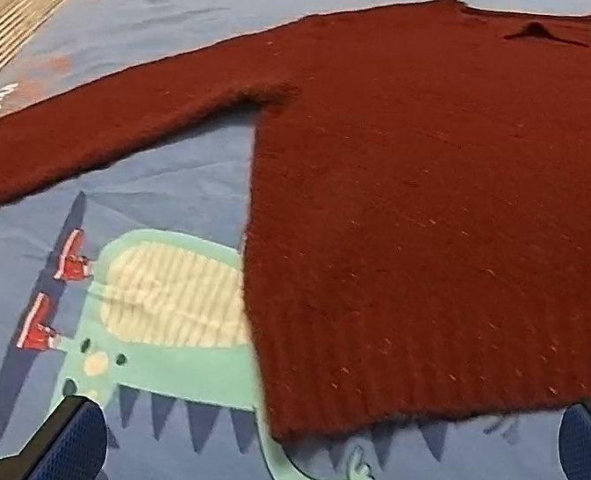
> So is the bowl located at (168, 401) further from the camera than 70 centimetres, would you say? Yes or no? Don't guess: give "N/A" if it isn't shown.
N/A
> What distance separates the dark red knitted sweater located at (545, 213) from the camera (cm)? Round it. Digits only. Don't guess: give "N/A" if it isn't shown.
32
